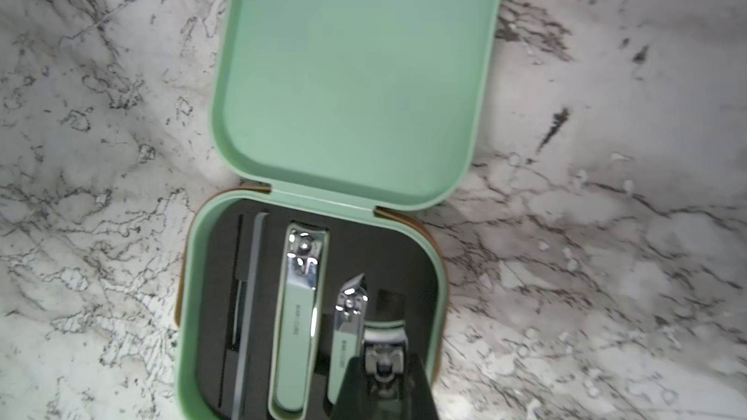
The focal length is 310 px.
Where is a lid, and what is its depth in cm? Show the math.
Location: (363, 19)
Endpoints: (224, 37), (484, 80)
Apparent size = √((484 - 224)² + (80 - 37)²) = 264 px
Actual size ≈ 11.3 cm
Distance = focal length · actual size / apparent size = 310 · 11.3 / 264 = 13.3 cm
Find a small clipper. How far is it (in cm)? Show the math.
Location: (305, 242)
Endpoints: (290, 412), (308, 227)
Apparent size = √((308 - 290)² + (412 - 227)²) = 186 px
Actual size ≈ 7.8 cm
Distance = focal length · actual size / apparent size = 310 · 7.8 / 186 = 13.0 cm
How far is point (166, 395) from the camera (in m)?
0.156
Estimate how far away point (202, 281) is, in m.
0.131
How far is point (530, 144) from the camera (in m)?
0.128
